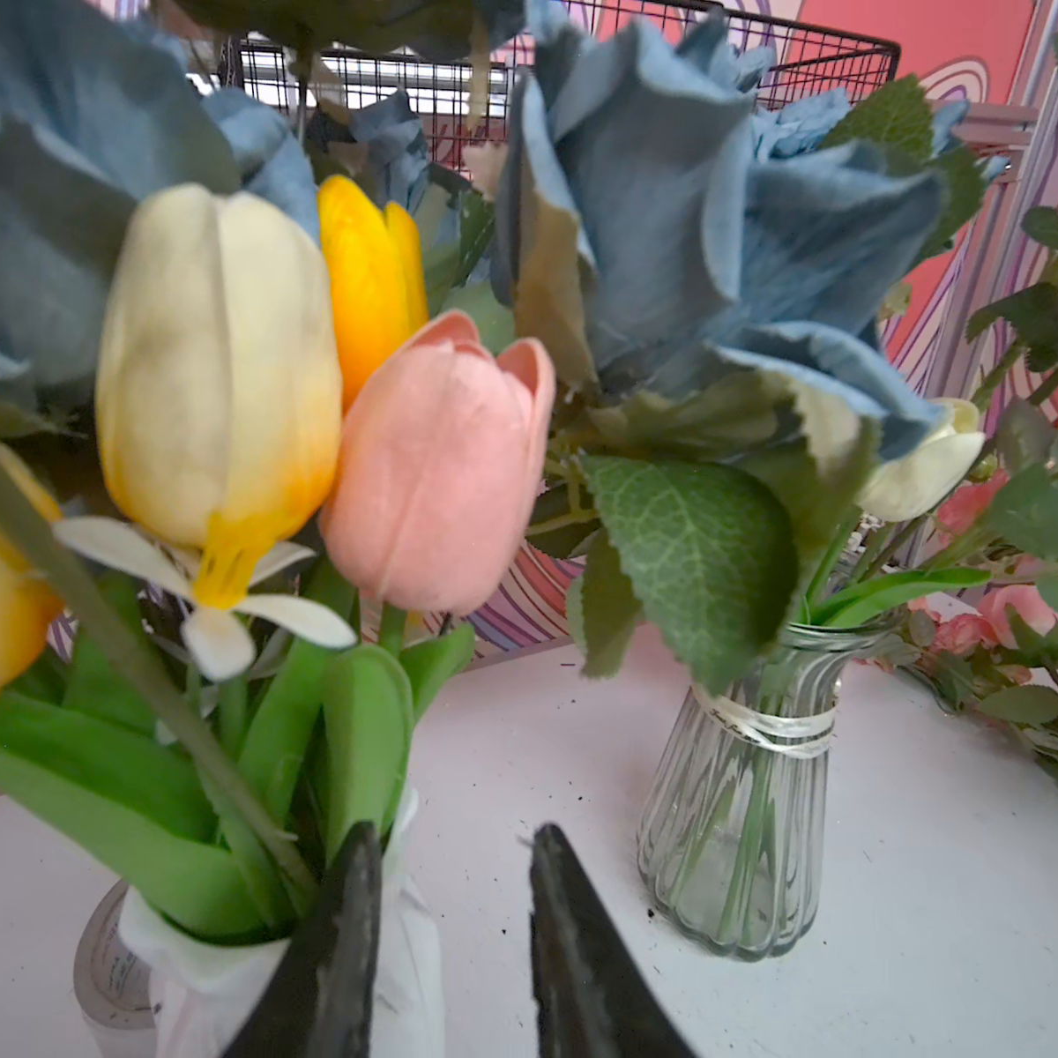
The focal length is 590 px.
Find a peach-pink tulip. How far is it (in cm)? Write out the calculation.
Position in the image: (443, 435)
Endpoints: (402, 606), (474, 325)
Apparent size = sqrt((474 - 402)^2 + (606 - 325)^2) = 290 px
Actual size: about 4.3 cm
Depth = focal length * actual size / apparent size = 590 * 4.3 / 290 = 8.7 cm
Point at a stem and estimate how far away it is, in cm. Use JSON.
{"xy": [1055, 674], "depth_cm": 46.2}
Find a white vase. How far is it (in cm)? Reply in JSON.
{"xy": [209, 982], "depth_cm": 11.5}
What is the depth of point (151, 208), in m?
0.07
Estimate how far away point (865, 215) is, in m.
0.07
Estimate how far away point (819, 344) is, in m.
0.08
